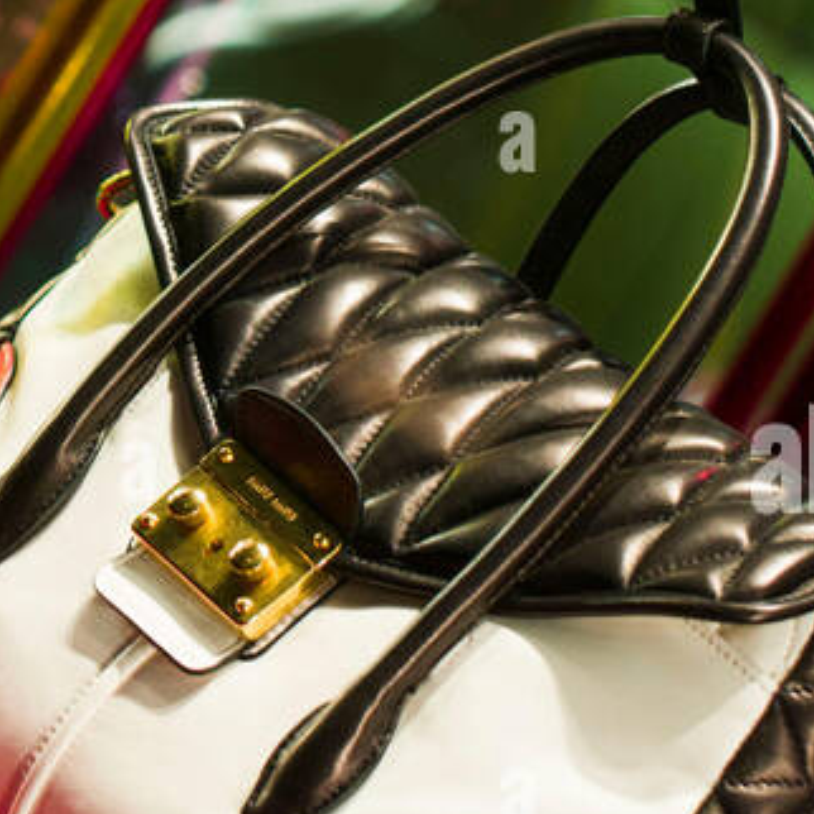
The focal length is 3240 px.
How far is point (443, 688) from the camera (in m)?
0.692
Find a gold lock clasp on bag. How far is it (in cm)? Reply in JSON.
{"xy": [241, 544], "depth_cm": 71.7}
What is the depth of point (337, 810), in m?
0.684
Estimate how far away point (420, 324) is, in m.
0.754
